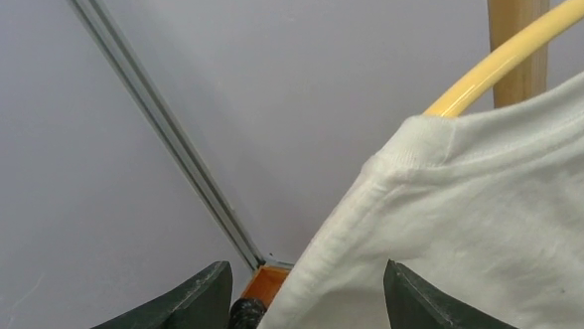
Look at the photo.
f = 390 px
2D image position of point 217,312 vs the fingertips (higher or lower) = lower
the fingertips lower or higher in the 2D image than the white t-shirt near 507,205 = lower
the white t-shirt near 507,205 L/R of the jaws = right
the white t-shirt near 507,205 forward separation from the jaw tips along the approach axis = 1.0 in
